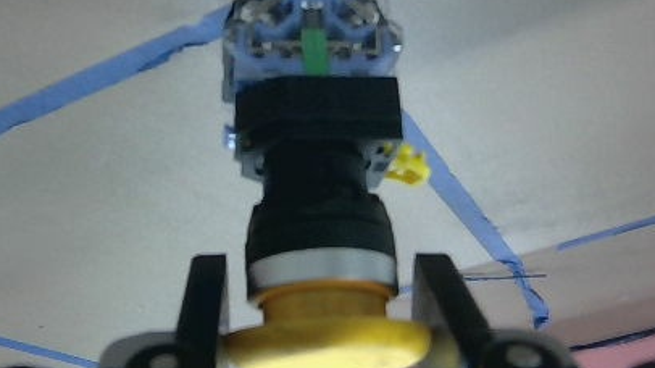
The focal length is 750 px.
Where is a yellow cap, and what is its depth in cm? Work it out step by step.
Pixel: (328, 331)
Edge pixels: (241, 330), (426, 330)
Size in the image = 426 - 241 = 185 px
True size ≈ 3.3 cm
Depth = focal length × true size / size in the image = 750 × 3.3 / 185 = 13.4 cm
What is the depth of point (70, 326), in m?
0.336
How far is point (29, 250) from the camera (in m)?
0.264
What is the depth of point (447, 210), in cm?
27.4
